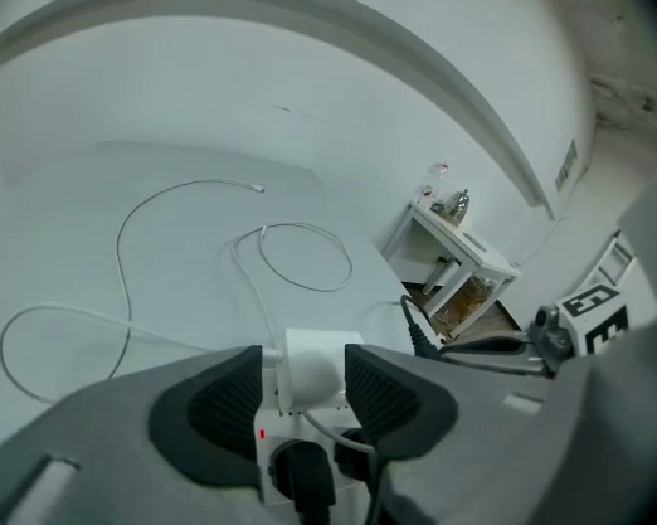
What's the distance to pixel (136,191) from the camera position? 255 mm
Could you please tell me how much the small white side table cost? The photo can't show that.
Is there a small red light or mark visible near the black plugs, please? Yes, there is.
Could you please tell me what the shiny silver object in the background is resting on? The shiny silver object is on the small white table.
